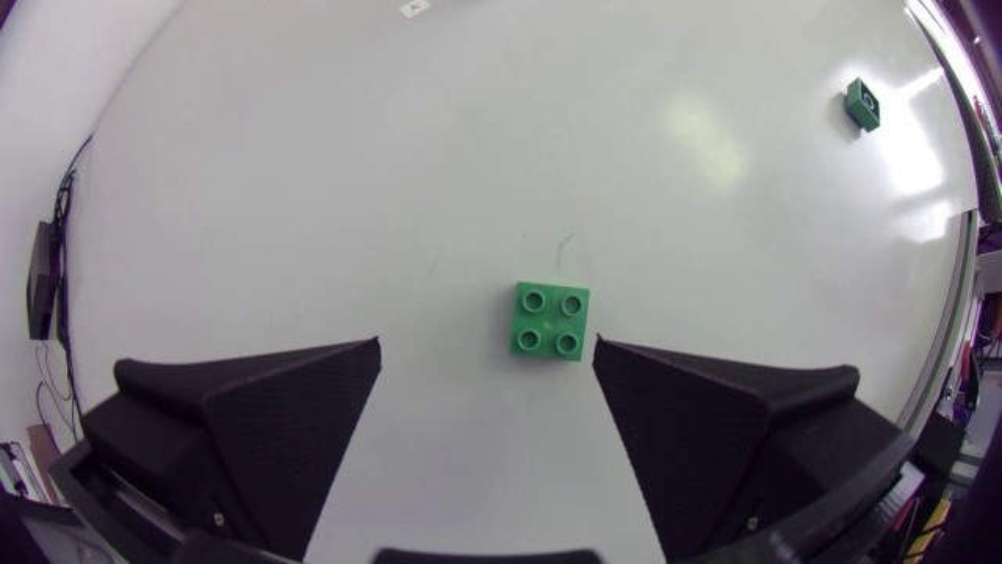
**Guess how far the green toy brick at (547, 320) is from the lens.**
It's 14 centimetres away.

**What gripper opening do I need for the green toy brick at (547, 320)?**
3 centimetres or so.

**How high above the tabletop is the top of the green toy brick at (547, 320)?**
It reaches 2 centimetres.

